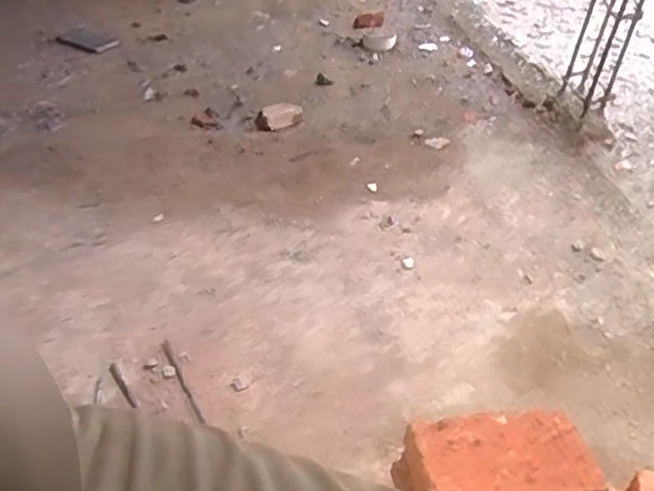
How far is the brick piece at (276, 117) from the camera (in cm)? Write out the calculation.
Edge pixels: (255, 123), (302, 111)
Real span ≈ 13.0 cm
Span in pixels = √((302 - 255)² + (123 - 111)²) = 49 px
Focal length ≈ 630 px
Distance from the camera = focal length × real span / span in pixels = 630 × 13.0 / 49 = 167.1 cm
